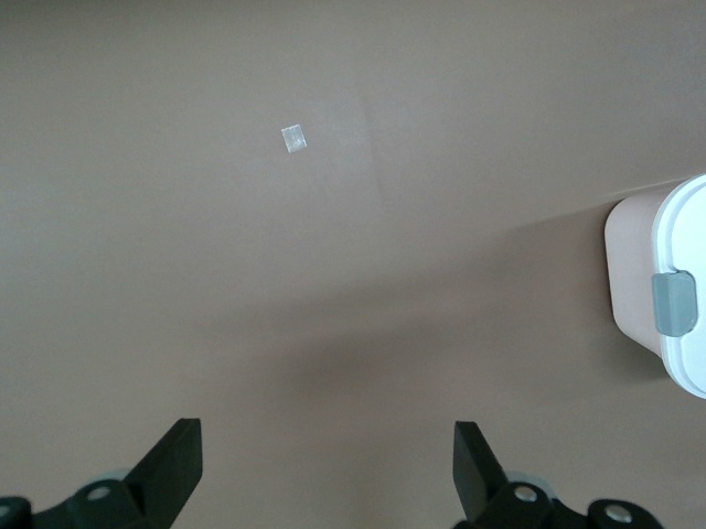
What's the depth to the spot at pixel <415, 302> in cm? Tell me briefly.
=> 56.7 cm or so.
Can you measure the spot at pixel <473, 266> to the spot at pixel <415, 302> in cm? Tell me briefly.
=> Around 9.0 cm.
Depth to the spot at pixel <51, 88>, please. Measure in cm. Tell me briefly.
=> The depth is 51.2 cm.
